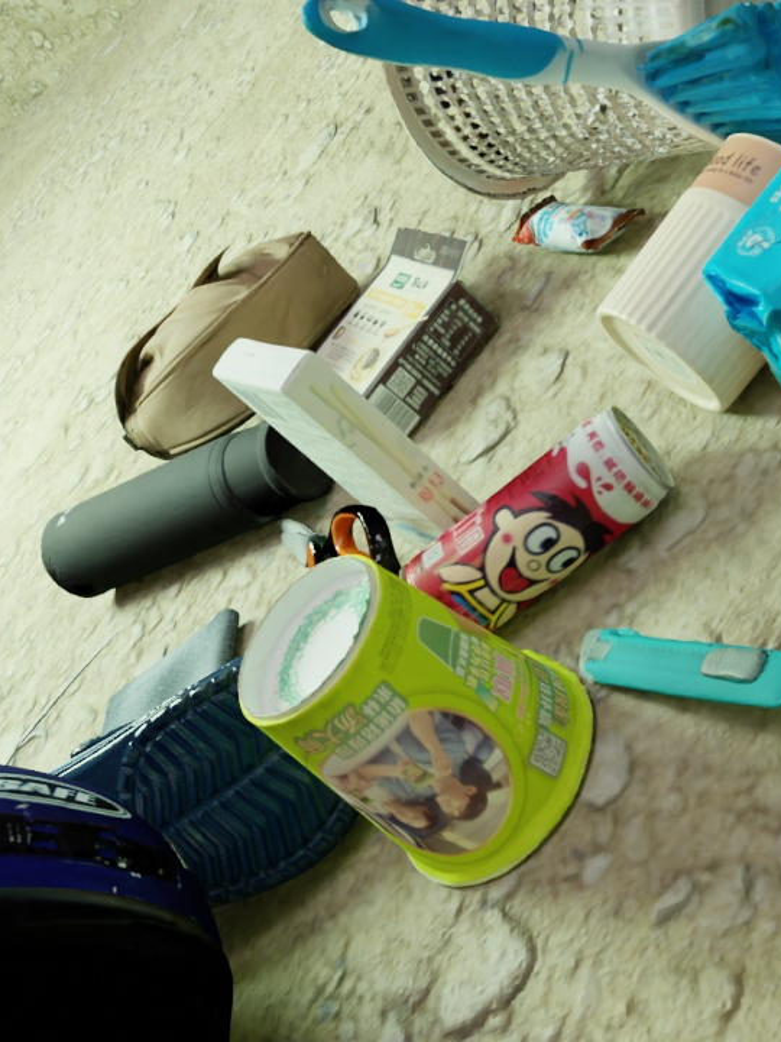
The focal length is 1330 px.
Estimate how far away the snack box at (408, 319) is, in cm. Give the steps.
Opposite edges: (469, 242), (353, 387)
Physical size ≈ 12.1 cm
Apparent size = √((469 - 353)² + (387 - 242)²) = 186 px
Depth = focal length · physical size / apparent size = 1330 · 12.1 / 186 = 86.5 cm
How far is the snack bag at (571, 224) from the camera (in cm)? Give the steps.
Opposite edges: (513, 240), (644, 212)
Physical size ≈ 8.3 cm
Apparent size = √((644 - 513)² + (240 - 212)²) = 134 px
Depth = focal length · physical size / apparent size = 1330 · 8.3 / 134 = 82.4 cm
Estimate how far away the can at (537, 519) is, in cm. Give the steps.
Opposite edges: (440, 602), (647, 439)
Physical size ≈ 12.7 cm
Apparent size = √((647 - 440)² + (602 - 439)²) = 263 px
Depth = focal length · physical size / apparent size = 1330 · 12.7 / 263 = 64.2 cm
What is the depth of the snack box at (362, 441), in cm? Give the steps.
Opposite edges: (235, 340), (449, 527)
Physical size ≈ 14.5 cm
Apparent size = √((449 - 235)² + (527 - 340)²) = 284 px
Depth = focal length · physical size / apparent size = 1330 · 14.5 / 284 = 67.9 cm
